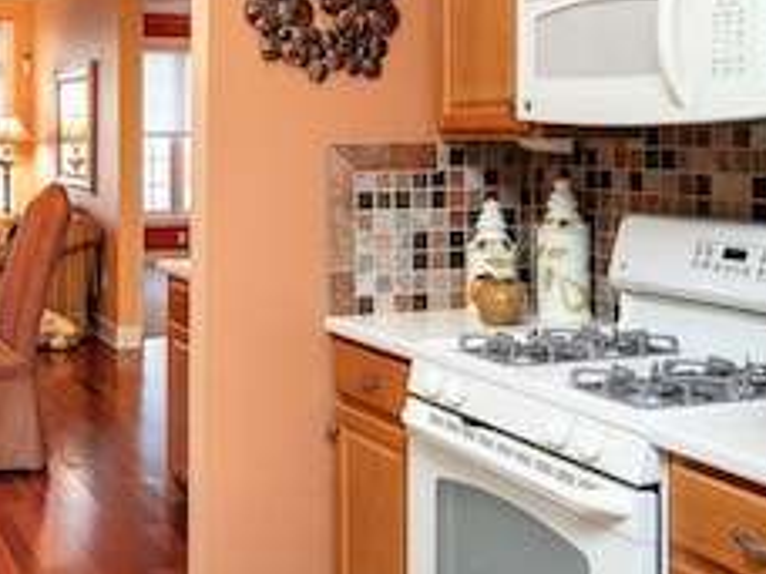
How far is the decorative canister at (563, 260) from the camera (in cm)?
287.3
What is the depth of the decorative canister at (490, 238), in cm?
298.4
